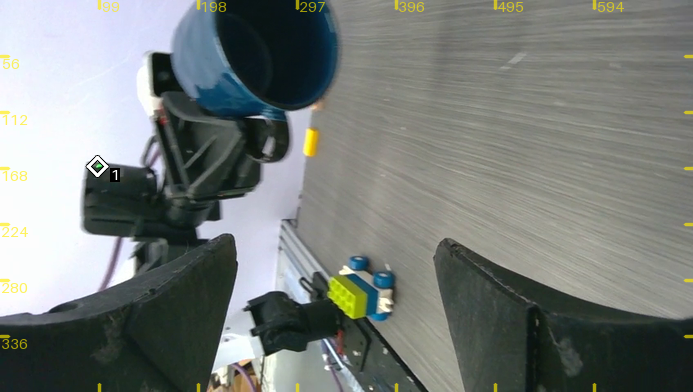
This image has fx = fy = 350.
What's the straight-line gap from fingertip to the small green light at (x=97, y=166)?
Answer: Around 292mm
